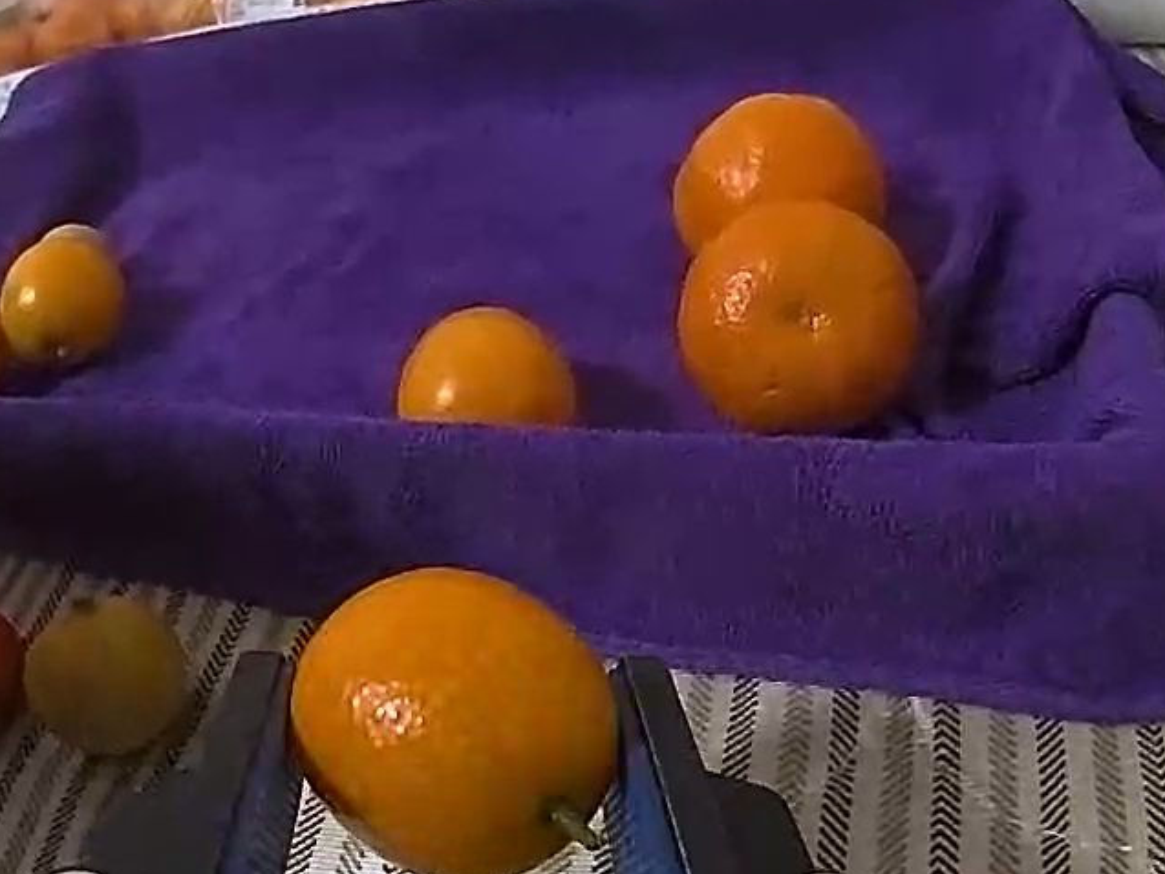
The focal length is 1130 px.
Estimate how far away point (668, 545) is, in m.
0.16
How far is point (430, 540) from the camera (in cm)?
18.2
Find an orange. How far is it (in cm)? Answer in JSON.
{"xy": [445, 712], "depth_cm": 10.2}
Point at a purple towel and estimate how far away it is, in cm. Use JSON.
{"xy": [1054, 540], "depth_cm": 13.5}
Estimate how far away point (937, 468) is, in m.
0.14
